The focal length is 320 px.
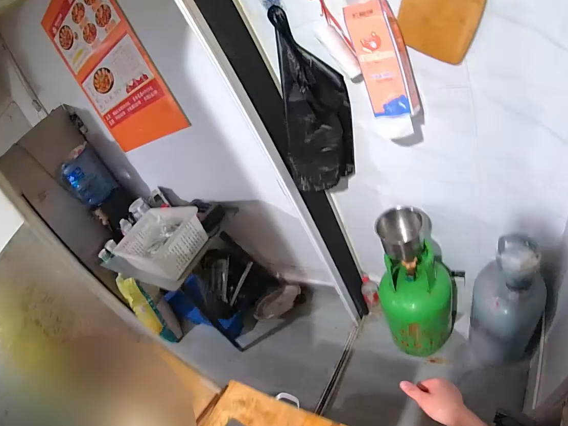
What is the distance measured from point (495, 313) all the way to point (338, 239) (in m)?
0.77

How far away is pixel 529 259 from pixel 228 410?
104.5 centimetres

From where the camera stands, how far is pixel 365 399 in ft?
4.23

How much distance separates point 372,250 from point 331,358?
62.4 centimetres

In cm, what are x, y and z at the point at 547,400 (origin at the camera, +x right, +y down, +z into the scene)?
(90.6, 60.6, 63.4)

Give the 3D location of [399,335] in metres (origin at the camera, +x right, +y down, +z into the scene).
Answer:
(0.505, 0.526, 1.230)

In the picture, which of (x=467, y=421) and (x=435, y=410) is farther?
(x=435, y=410)

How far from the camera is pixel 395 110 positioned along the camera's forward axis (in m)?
0.80

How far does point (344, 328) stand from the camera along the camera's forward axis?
1.67 metres

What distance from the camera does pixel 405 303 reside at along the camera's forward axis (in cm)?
114.6

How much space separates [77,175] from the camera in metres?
1.90

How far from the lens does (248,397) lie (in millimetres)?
767

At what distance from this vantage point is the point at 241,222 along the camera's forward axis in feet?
5.80

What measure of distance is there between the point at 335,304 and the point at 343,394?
560 mm

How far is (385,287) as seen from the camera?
121.4cm

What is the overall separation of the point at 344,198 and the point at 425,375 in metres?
0.91

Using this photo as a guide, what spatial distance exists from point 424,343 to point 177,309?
5.774 ft

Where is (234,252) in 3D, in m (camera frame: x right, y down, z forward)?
(-0.319, 0.252, 2.010)

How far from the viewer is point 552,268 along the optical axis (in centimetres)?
82.5
